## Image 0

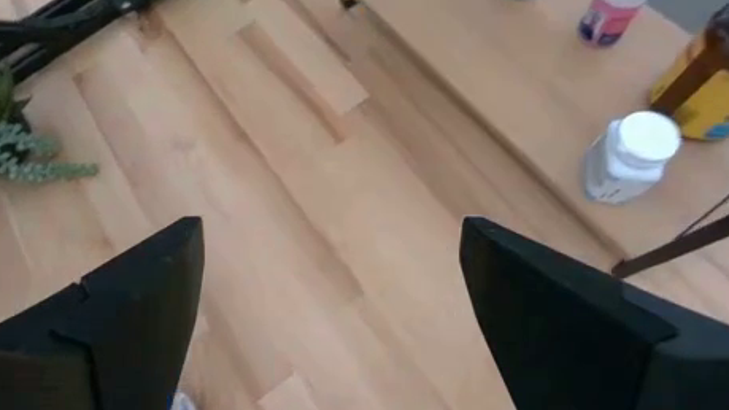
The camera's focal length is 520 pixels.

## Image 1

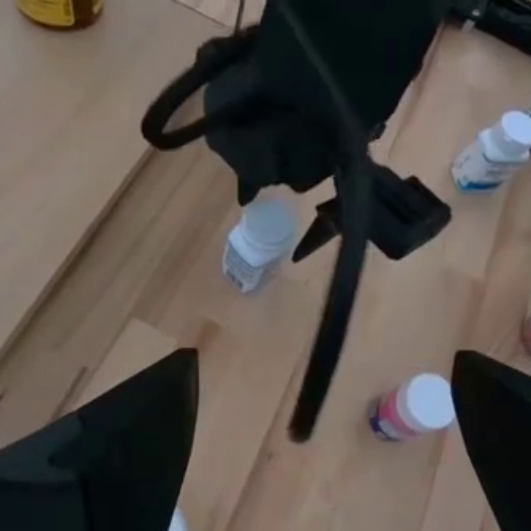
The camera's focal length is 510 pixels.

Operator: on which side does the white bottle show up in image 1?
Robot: Right
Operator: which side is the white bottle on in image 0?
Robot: Right
